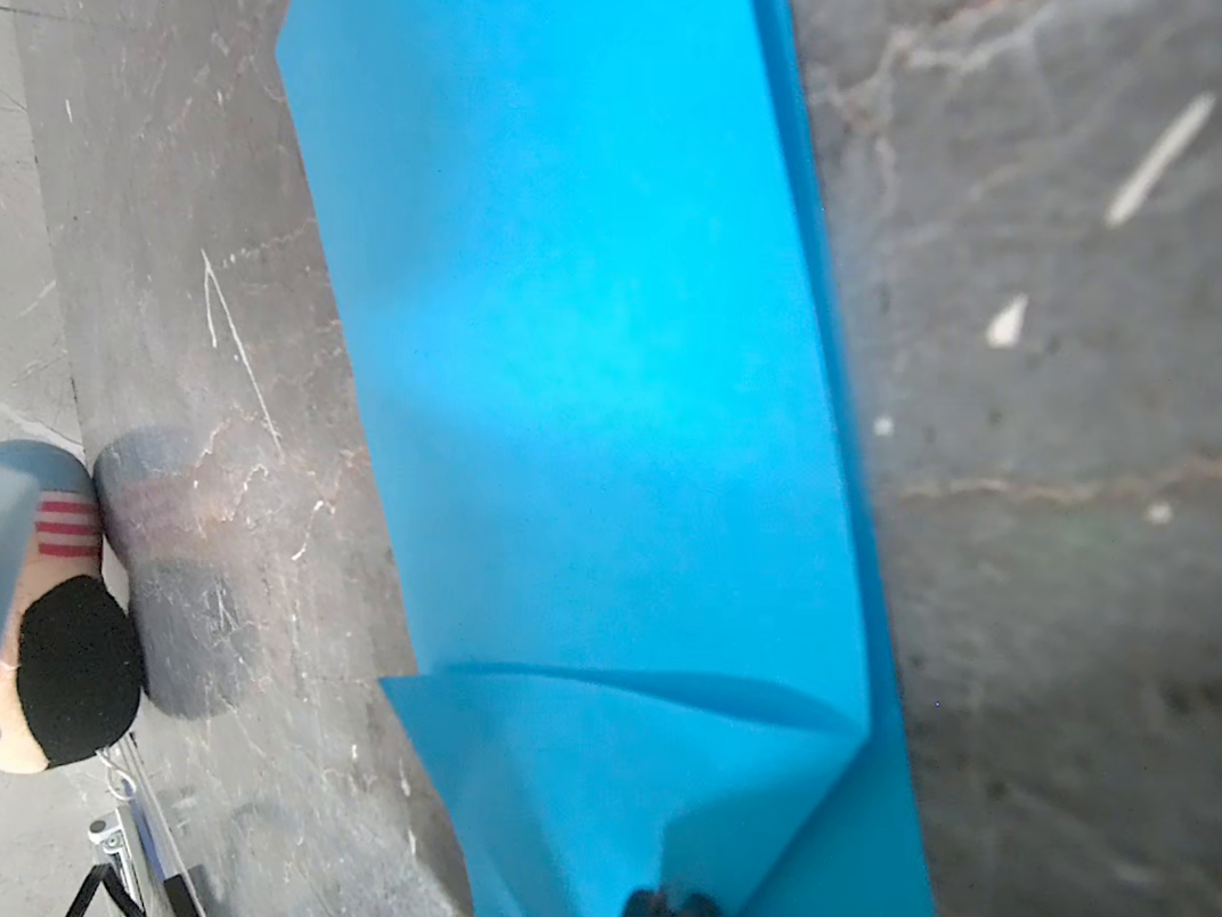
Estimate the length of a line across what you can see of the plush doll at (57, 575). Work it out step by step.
True span ≈ 17.2 cm
Edge pixels: (50, 767), (63, 449)
Span in pixels = √((63 - 50)² + (767 - 449)²) = 318 px
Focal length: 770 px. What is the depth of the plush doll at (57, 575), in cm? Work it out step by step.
Distance from the camera = focal length × true span / span in pixels = 770 × 17.2 / 318 = 41.6 cm
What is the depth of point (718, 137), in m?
0.073
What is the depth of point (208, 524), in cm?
26.0
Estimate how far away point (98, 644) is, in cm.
42.0
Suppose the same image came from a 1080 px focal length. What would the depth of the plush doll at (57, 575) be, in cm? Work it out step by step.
Distance from the camera = focal length × true span / span in pixels = 1080 × 17.2 / 318 = 58.4 cm
